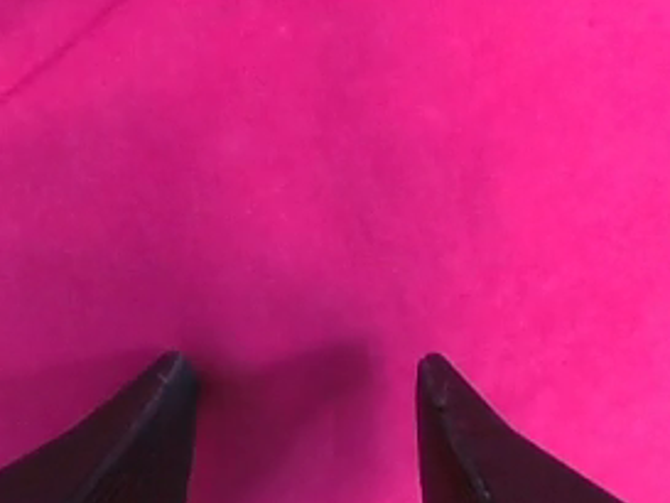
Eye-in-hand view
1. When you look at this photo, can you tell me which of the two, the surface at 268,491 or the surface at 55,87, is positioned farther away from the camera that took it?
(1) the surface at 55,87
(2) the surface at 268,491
2
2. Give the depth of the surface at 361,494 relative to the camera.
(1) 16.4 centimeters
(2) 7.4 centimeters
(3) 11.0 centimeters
1
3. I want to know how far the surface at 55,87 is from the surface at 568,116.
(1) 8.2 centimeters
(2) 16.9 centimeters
1
